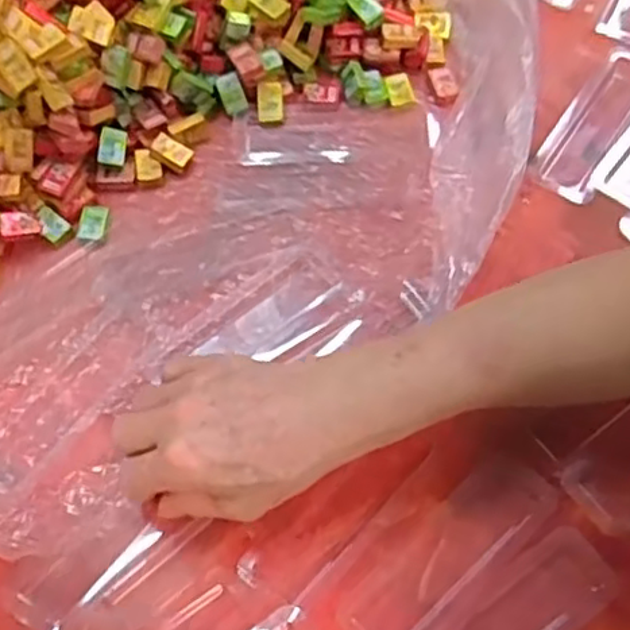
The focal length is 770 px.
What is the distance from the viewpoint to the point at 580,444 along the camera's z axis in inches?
17.18

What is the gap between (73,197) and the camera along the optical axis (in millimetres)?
526

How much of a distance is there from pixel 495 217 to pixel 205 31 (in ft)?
0.759

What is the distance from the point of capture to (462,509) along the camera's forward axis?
42.3cm

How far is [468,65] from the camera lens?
1.924 feet

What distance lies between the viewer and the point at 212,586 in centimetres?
40.0

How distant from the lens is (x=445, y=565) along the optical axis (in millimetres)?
407

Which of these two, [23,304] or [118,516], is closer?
[118,516]

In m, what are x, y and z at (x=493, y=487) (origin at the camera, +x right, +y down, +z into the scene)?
(0.102, 0.099, 0.429)

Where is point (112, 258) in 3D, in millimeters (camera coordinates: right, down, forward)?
(-129, -34, 509)

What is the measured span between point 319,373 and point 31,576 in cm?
19.5

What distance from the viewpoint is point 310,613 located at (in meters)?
0.391

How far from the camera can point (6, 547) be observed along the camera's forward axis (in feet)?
1.354

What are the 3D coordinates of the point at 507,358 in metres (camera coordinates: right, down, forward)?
(0.092, 0.022, 0.366)

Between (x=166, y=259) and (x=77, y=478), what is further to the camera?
(x=166, y=259)

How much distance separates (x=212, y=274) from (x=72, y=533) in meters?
0.182

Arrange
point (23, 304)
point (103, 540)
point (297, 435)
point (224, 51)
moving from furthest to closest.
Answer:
1. point (224, 51)
2. point (23, 304)
3. point (103, 540)
4. point (297, 435)

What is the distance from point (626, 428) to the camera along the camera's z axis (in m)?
0.441

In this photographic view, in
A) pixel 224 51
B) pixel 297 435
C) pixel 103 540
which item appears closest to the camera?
pixel 297 435

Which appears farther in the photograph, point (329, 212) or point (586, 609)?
point (329, 212)

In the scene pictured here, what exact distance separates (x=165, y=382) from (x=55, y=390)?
0.314ft

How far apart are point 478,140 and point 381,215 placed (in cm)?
8.8

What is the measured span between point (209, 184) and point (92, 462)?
20.5 cm
